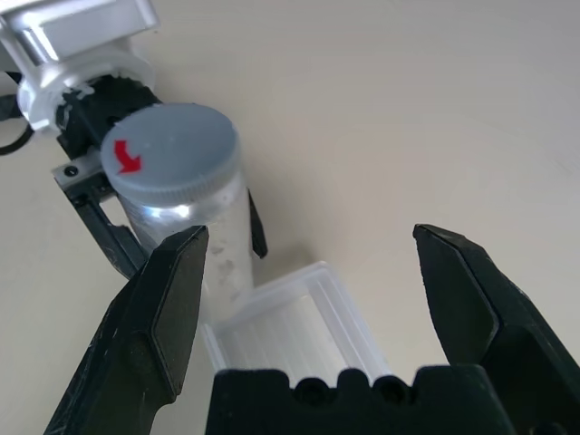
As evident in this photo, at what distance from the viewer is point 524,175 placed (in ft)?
1.270

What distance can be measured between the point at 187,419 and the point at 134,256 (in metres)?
0.134

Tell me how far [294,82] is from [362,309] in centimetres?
28.1

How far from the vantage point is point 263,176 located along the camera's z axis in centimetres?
35.4

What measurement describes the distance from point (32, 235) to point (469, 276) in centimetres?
33.3

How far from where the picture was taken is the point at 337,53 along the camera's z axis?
469mm

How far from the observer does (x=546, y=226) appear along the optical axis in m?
0.354

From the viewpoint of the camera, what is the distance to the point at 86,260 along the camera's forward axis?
29.3 centimetres

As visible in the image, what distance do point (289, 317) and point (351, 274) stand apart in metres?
0.065

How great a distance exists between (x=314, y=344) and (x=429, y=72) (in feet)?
1.263

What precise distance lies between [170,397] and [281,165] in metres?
0.295

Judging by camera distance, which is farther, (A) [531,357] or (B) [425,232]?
(B) [425,232]

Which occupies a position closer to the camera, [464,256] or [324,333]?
[464,256]

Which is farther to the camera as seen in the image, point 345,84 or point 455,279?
point 345,84

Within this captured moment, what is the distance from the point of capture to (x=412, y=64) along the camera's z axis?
47.3 centimetres

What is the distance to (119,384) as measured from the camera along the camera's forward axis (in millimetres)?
72

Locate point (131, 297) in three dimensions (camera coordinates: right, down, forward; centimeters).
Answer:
(-3.7, 1.9, 8.6)

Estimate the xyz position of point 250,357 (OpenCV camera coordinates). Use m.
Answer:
(-0.025, 0.104, 0.268)

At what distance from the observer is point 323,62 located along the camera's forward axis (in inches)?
18.00

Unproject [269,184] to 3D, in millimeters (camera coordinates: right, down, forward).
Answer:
(-15, -33, 351)

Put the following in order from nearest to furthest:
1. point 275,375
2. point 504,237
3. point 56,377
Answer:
point 275,375 → point 56,377 → point 504,237

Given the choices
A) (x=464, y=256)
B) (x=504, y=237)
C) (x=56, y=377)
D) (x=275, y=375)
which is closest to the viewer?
(x=275, y=375)

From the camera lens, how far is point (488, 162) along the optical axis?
0.392 m
